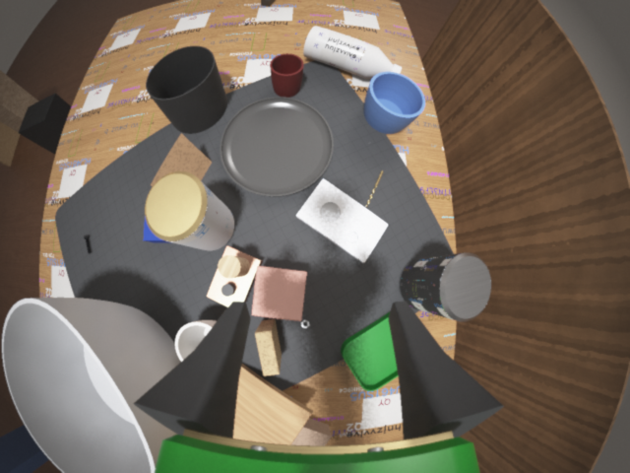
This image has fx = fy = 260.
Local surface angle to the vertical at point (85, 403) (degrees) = 11
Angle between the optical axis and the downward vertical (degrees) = 9
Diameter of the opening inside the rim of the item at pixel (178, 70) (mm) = 96
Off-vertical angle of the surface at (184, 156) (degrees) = 18
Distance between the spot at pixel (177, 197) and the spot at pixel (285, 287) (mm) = 143
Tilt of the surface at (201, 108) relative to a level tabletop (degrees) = 89
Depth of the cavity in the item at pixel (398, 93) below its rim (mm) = 58
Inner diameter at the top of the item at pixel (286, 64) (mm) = 43
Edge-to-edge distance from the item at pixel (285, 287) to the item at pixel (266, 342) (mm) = 12
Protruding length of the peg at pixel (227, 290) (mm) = 15
